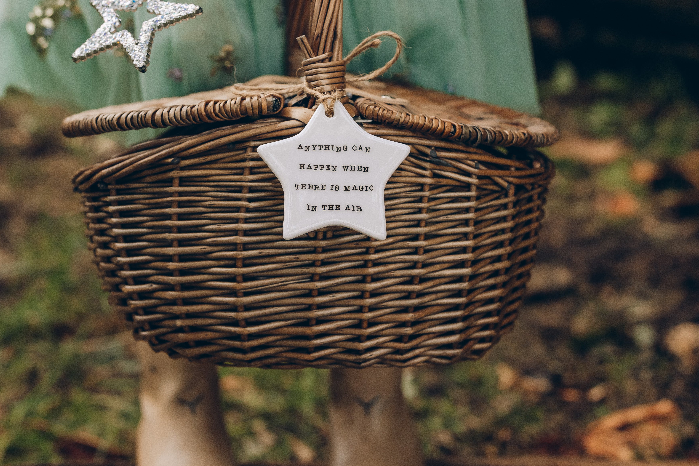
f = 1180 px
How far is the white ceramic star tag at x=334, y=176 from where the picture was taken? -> The distance from the camera to the white ceramic star tag at x=334, y=176 is 78.3 cm.
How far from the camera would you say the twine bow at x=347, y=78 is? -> The z-distance from the camera to the twine bow at x=347, y=78 is 85.9 cm.
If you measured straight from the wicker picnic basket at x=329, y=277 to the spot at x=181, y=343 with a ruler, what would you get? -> The 3D distance between the wicker picnic basket at x=329, y=277 and the spot at x=181, y=343 comes to 12.1 cm.
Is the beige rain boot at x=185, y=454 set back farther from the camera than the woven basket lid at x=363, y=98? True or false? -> true
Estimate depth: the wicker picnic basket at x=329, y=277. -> The wicker picnic basket at x=329, y=277 lies at roughly 81.3 cm from the camera.
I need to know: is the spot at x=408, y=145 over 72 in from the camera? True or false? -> false
